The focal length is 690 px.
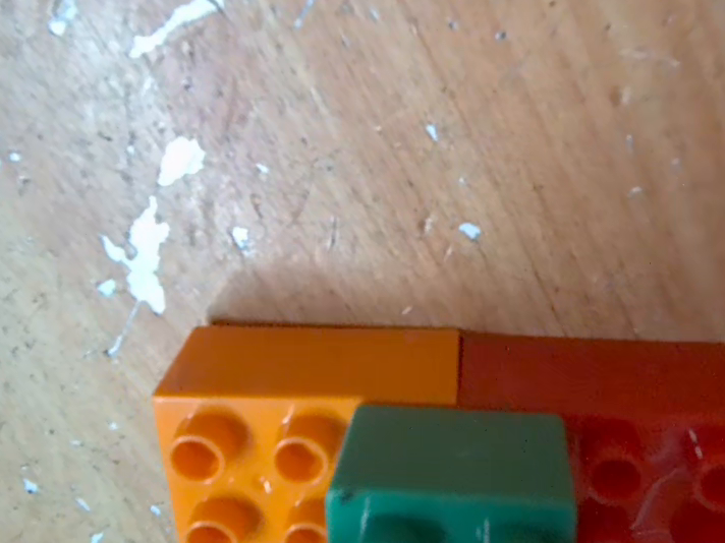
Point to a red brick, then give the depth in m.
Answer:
[669,491], 0.105 m

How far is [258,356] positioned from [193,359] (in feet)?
0.04

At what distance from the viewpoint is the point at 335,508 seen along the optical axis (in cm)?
8.6

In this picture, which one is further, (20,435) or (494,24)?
(20,435)

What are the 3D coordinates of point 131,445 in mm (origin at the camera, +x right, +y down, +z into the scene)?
(-45, 32, 149)

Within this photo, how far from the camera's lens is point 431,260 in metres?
0.12

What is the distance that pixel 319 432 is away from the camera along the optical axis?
4.31 inches

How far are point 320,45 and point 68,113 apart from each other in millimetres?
45

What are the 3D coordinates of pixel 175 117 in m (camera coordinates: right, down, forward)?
(-0.030, -0.024, 0.116)

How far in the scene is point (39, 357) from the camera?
0.14 metres

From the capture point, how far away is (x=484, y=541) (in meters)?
0.08

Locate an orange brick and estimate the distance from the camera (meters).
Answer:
[236, 479], 0.118 meters

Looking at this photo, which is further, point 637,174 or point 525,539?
point 637,174

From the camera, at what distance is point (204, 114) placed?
11.5 cm

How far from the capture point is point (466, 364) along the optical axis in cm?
11.5

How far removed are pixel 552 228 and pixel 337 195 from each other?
0.04 metres

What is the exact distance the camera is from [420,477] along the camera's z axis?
8.7cm

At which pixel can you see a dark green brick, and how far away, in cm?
[453,491], 8.4 cm

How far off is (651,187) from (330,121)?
5.3 cm

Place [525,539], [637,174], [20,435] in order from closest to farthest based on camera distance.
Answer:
[525,539]
[637,174]
[20,435]
